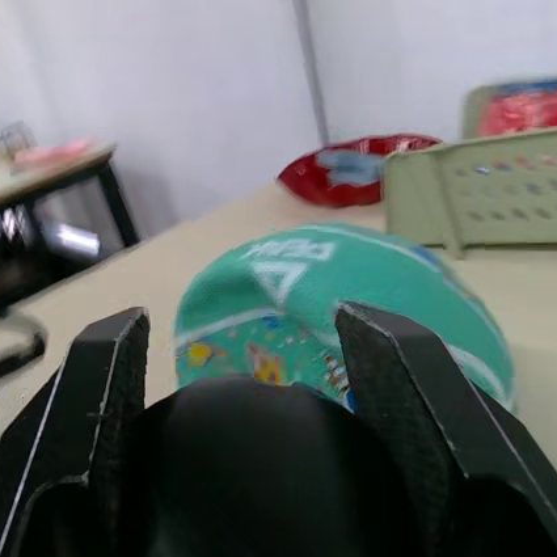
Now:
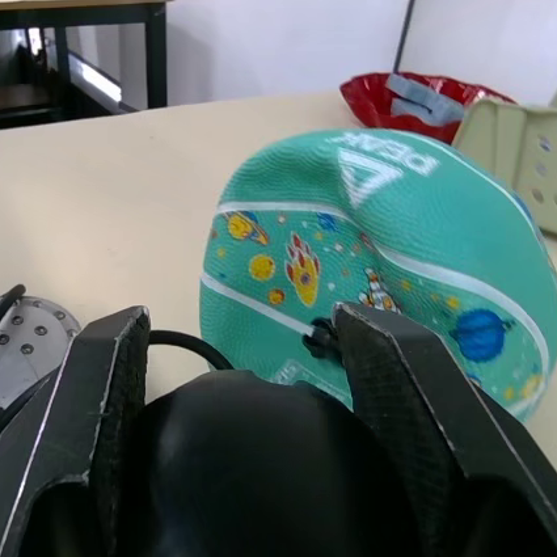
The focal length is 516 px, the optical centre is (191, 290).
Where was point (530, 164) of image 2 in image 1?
[457, 193]
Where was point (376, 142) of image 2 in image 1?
[279, 246]
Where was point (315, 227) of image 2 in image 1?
[263, 330]
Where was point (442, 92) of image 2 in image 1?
[369, 151]
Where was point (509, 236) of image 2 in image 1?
[418, 288]
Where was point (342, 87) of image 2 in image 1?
[279, 177]
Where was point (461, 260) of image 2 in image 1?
hidden
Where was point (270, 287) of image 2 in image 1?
hidden
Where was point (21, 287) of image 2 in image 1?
hidden
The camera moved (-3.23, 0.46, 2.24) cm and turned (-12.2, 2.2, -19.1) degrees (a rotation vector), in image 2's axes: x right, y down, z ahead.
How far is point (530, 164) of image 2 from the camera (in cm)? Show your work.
Match in image 1: (457, 193)
Lens distortion: too large to triangulate
Depth by eye ≈ 44.3 cm
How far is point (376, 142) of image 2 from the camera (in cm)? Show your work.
Match in image 1: (279, 246)
Lens distortion: small
Without the rotation = (279, 246) rotated by (12.2, -2.2, 19.1) degrees = (290, 164)
Shift in x = 290 - 376 = -86 px
Pixels from centre = 290 - 191 = 99 px
Depth = (focal length * move right - pixels from centre * move ahead) / shift = (516 * (-3.23) - 99 * 2.24) / (-86) = (-1666.68 - 221.76) / (-86) = -1888.44 / (-86) = 22.0 cm
